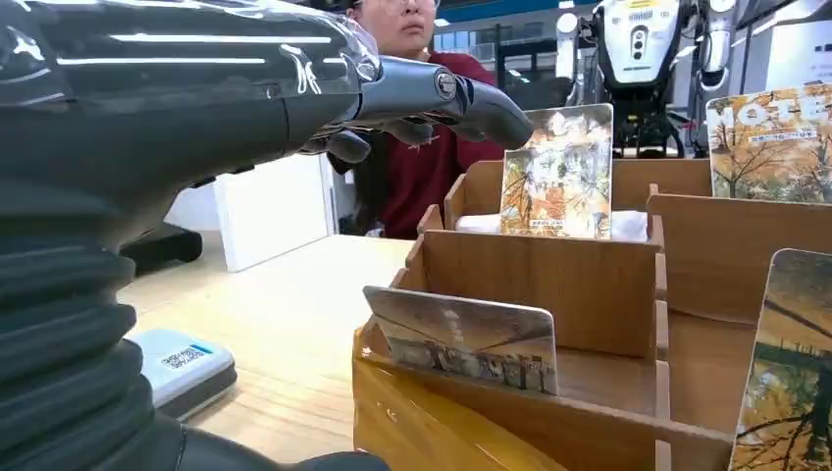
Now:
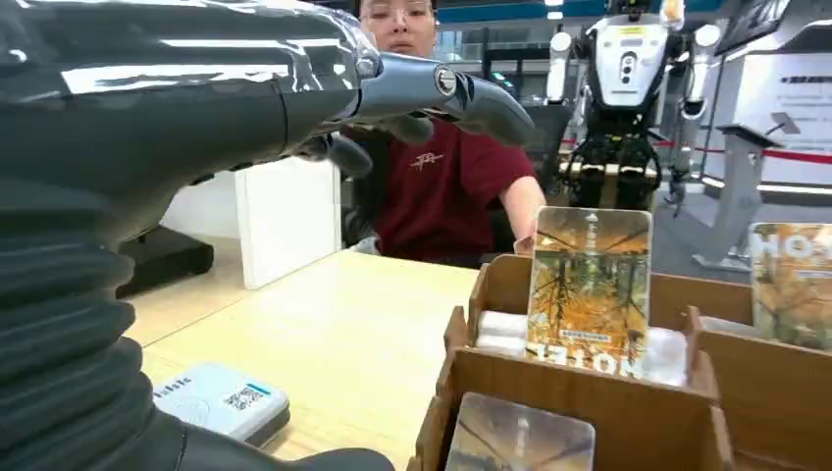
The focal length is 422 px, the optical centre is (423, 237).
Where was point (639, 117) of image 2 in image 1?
[655, 94]
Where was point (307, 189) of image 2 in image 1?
[290, 170]
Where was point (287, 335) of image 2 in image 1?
[260, 308]
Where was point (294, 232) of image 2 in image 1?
[279, 213]
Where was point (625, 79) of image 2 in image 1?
[637, 55]
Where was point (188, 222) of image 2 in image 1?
[187, 218]
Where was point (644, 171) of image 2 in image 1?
[664, 150]
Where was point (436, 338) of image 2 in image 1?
hidden
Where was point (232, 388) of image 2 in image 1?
[173, 349]
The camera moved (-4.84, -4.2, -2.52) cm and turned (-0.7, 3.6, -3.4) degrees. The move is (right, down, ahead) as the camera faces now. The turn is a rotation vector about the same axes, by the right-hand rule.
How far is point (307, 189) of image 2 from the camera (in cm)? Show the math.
In image 1: (290, 170)
Lens distortion: small
With the camera's turn undone = (290, 170) rotated by (0.7, -3.6, 3.4) degrees = (264, 154)
Shift in x = 264 − 307 = -43 px
Pixels from centre = 264 − 423 = -159 px
Depth = (focal length × move right − pixels from centre × move ahead) / shift = (422 × (-4.84) − (-159) × (-2.52)) / (-43) = (-2042.48 − 400.68) / (-43) = -2443.16 / (-43) = 56.8 cm
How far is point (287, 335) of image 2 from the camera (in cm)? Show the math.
In image 1: (260, 308)
Lens distortion: small
With the camera's turn undone = (260, 308) rotated by (0.7, -3.6, 3.4) degrees = (225, 294)
Shift in x = 225 − 287 = -62 px
Pixels from centre = 225 − 423 = -198 px
Depth = (focal length × move right − pixels from centre × move ahead) / shift = (422 × (-4.84) − (-198) × (-2.52)) / (-62) = (-2042.48 − 498.96) / (-62) = -2541.44 / (-62) = 41.0 cm
